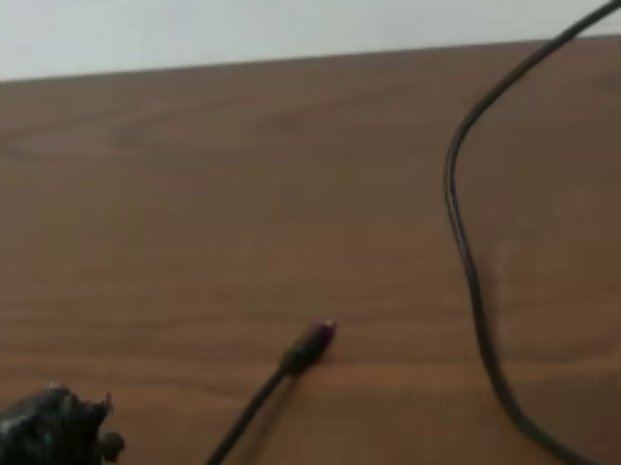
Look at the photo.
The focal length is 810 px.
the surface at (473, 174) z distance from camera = 453 mm
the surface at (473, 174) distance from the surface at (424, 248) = 73 mm
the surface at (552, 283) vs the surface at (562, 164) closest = the surface at (552, 283)
